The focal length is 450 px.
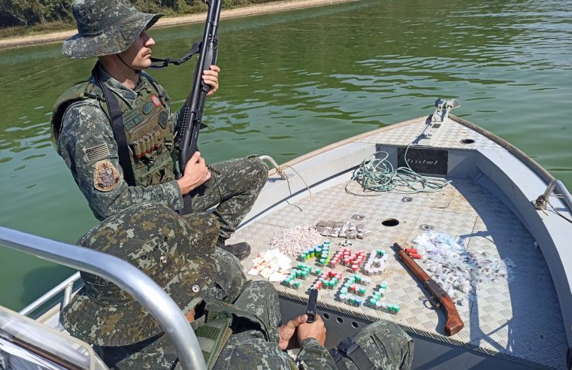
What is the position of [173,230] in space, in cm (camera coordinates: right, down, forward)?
(-41, 16, 162)

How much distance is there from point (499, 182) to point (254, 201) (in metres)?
1.95

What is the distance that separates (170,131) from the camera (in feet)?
10.2

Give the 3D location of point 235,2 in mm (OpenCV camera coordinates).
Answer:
(-4089, -14801, 36656)

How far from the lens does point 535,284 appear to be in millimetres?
2559

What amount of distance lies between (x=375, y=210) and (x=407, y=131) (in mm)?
1372

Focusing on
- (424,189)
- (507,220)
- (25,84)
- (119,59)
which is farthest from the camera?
(25,84)

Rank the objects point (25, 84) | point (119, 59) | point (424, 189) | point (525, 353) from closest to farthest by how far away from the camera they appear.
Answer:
point (525, 353) < point (119, 59) < point (424, 189) < point (25, 84)

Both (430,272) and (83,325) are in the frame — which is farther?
(430,272)

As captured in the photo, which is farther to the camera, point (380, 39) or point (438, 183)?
point (380, 39)

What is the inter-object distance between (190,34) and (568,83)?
20.8 meters

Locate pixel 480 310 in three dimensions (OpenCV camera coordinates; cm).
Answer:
(103, 66, 239)

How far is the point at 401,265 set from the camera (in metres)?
2.88

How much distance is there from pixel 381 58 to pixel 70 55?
12139 millimetres

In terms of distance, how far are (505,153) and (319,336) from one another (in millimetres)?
2467

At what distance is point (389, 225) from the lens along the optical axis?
11.2ft

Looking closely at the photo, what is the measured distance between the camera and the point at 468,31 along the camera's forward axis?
52.3 ft

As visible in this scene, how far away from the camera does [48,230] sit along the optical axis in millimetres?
5531

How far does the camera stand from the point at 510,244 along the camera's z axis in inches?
117

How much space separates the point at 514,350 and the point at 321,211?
1.90 meters

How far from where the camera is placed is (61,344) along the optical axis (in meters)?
1.27

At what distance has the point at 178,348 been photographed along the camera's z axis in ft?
3.50

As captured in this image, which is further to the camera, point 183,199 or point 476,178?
point 476,178
